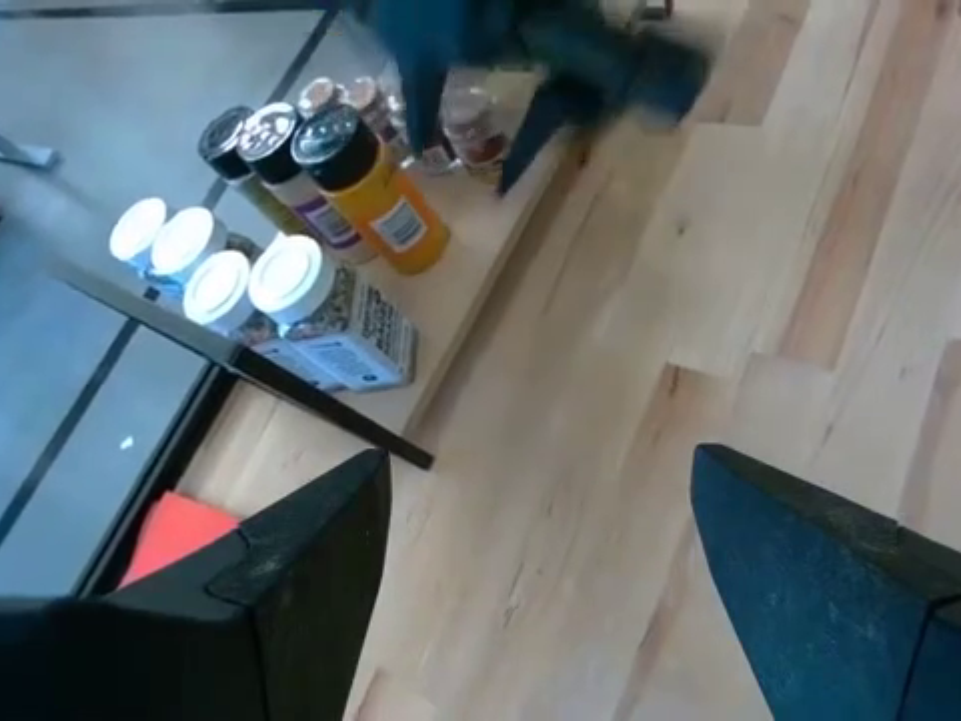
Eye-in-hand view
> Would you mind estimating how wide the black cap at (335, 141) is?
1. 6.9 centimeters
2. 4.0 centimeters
2
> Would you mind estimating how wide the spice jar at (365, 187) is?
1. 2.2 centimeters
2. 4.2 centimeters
2
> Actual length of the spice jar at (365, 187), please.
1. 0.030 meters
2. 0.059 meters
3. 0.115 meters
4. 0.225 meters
3
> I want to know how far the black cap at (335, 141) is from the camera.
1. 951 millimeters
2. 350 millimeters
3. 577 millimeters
2
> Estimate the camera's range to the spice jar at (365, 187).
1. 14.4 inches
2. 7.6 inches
1
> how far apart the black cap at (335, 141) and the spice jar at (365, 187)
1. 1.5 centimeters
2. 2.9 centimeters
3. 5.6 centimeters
2
